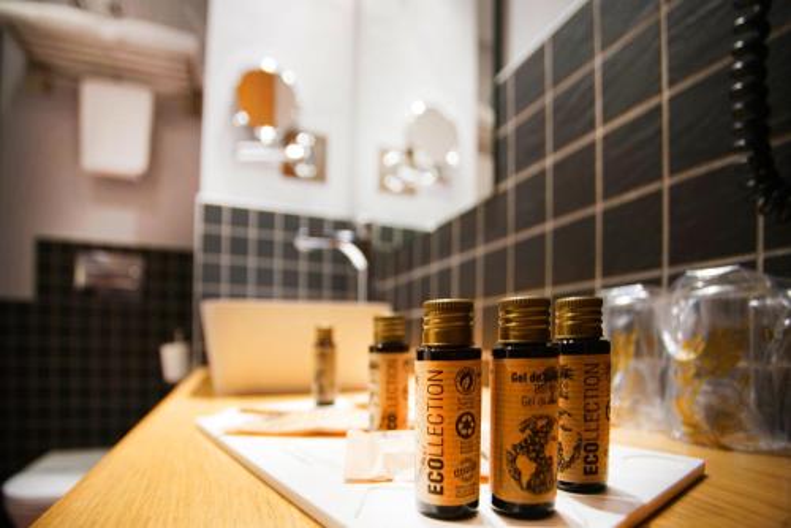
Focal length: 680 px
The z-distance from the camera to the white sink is 1475 mm.
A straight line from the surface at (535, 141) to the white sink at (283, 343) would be 678 mm long.
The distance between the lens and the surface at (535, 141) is 1369 mm.
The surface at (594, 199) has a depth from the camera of 1198 mm.
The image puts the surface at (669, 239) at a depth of 1059 mm.
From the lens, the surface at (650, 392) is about 1019 mm away.
